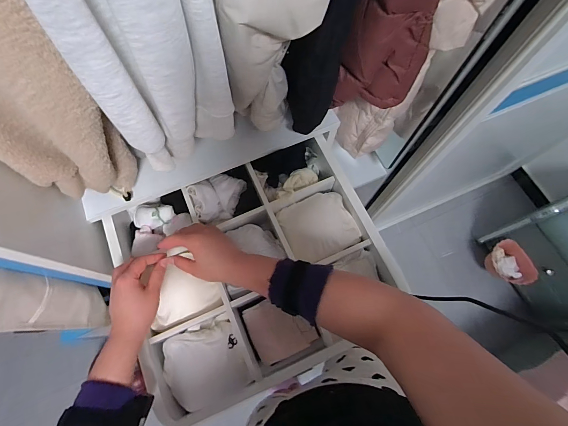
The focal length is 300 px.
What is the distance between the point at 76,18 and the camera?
8.31 inches

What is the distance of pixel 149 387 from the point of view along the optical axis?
465mm

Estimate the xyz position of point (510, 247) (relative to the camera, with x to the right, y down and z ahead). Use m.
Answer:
(0.947, 0.147, 1.311)

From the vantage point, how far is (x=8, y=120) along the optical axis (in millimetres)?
329

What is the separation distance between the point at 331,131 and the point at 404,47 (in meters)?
0.21

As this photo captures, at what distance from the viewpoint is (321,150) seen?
1.984ft

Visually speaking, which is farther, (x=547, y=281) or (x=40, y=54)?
(x=547, y=281)

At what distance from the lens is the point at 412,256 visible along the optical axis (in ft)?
5.17

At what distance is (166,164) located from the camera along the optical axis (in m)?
0.39

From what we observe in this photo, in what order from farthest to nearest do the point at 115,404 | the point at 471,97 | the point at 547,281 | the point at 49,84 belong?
the point at 547,281 > the point at 471,97 > the point at 115,404 > the point at 49,84

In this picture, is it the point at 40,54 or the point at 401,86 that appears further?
the point at 401,86

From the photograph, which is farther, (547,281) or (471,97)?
(547,281)

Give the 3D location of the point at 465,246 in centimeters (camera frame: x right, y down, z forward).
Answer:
(87.1, 16.1, 150.1)

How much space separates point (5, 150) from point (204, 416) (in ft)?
1.55

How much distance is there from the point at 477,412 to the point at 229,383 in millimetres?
368

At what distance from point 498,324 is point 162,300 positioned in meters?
1.54

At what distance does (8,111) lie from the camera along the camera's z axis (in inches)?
12.82

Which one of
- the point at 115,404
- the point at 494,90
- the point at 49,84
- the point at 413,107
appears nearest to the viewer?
the point at 49,84

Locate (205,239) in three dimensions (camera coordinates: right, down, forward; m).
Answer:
(-0.118, 0.039, 0.449)

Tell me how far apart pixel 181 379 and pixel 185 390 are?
19 mm

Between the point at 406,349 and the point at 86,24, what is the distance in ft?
1.32

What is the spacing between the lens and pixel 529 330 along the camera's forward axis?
4.372 feet

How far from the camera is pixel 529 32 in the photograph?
19.53 inches
